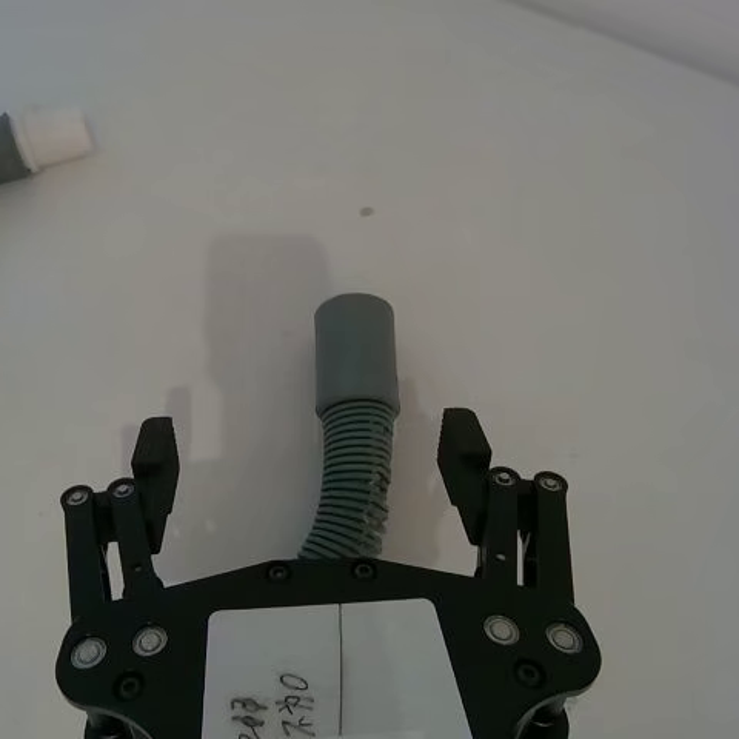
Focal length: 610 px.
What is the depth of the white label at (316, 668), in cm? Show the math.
True size ~ 4.1 cm
Endpoints: (207, 668), (451, 668)
Size in pixels = 451 - 207 = 244 px
Depth = focal length * true size / size in pixels = 610 * 4.1 / 244 = 10.2 cm
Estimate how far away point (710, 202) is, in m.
0.280
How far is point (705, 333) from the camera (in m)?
0.249
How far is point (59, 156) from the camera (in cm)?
28.4
